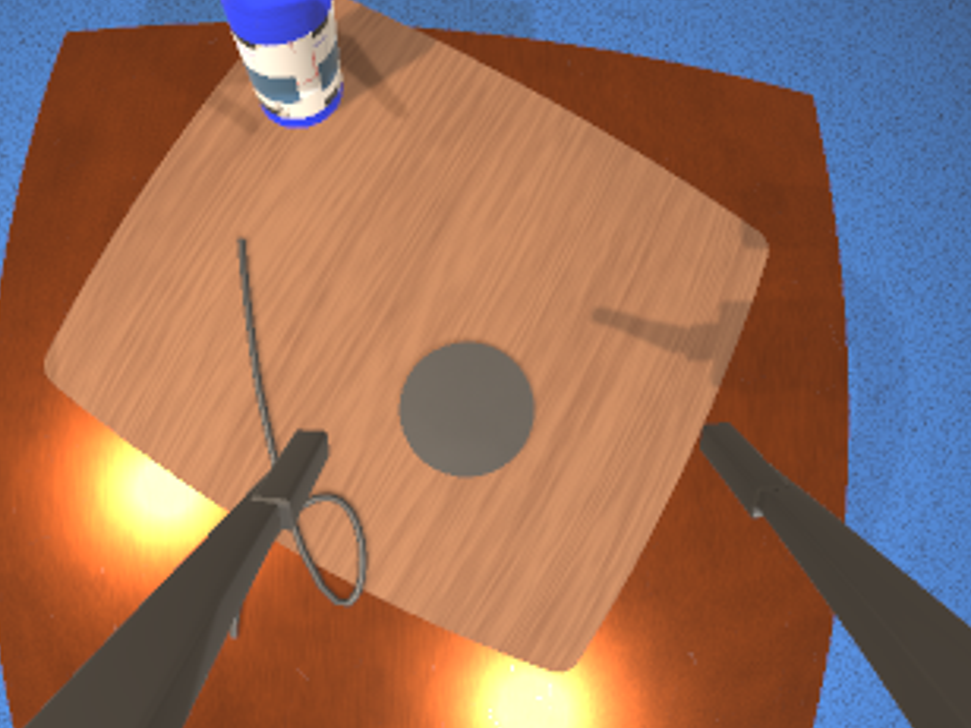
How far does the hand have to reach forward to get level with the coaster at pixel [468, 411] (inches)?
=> 8.6 inches
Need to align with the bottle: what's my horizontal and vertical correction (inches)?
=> Left 4.3 inches and up 5.7 inches
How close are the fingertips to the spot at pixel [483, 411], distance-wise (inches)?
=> 9.3 inches
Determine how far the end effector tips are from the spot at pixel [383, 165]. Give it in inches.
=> 11.6 inches
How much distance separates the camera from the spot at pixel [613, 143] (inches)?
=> 16.4 inches
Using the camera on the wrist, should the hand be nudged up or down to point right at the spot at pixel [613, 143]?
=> Up
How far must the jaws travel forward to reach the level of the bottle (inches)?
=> 6.6 inches
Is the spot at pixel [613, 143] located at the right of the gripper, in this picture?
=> Yes
